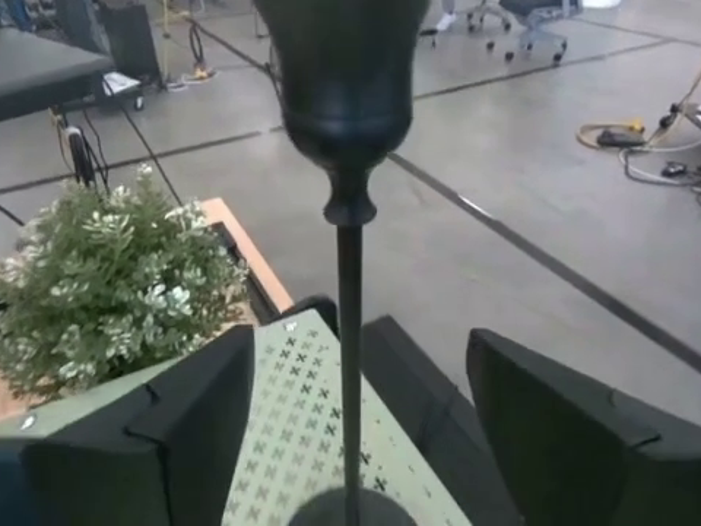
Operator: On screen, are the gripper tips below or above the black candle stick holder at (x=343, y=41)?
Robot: In the image, the gripper tips are below the black candle stick holder at (x=343, y=41).
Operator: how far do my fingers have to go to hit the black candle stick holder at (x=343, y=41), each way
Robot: Seen from the gripper's frame, the fingertips reach the black candle stick holder by moving 0.2in to the left, 2.5in up and 0.5in back.
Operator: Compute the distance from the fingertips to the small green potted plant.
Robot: The small green potted plant is located 9.5in from the end effector's fingertips.
